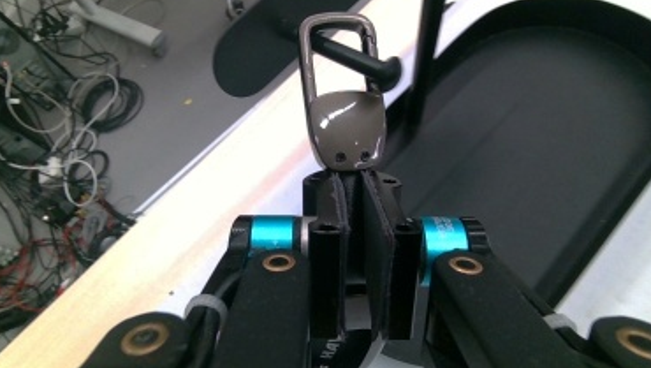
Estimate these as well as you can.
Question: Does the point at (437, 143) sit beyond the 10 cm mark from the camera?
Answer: Yes.

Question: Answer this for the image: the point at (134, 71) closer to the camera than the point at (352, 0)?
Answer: No.

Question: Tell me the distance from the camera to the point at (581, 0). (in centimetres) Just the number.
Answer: 28.9

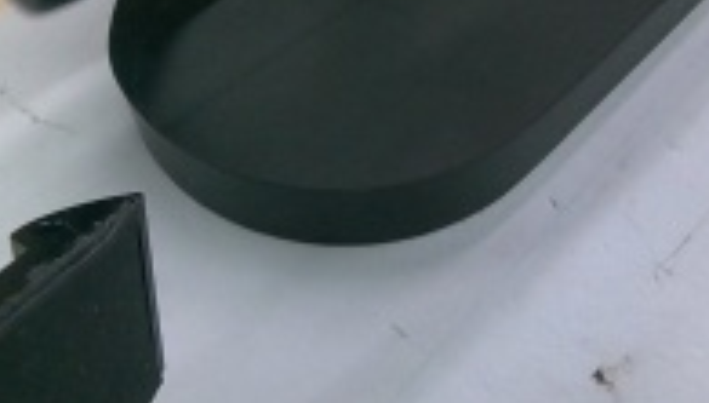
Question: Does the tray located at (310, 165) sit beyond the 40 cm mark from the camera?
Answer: No.

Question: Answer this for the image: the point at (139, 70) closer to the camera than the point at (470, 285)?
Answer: No.

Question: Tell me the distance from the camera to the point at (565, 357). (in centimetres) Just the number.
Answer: 21.5

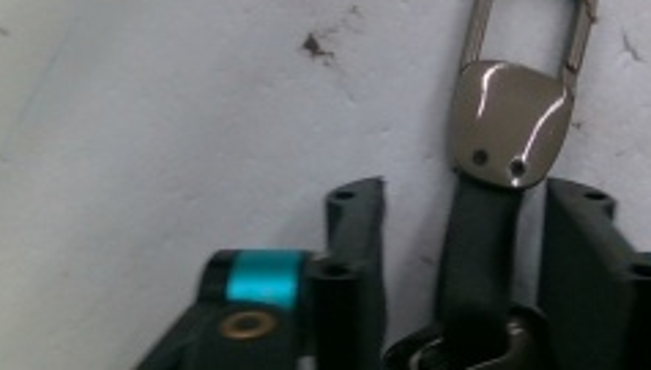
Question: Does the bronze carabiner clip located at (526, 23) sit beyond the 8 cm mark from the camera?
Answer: Yes.

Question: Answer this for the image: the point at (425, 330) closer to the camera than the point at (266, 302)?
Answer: No.

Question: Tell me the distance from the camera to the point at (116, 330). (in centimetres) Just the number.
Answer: 11.3

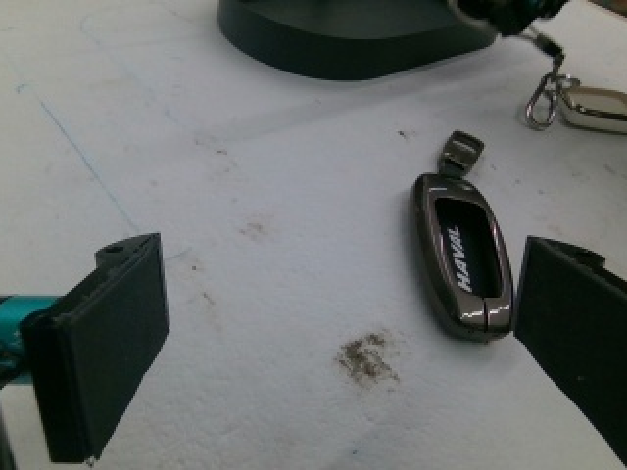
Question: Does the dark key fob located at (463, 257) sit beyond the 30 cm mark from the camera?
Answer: No.

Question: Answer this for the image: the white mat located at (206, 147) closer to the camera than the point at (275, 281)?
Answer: No.

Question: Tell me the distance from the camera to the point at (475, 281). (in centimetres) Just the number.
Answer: 18.3

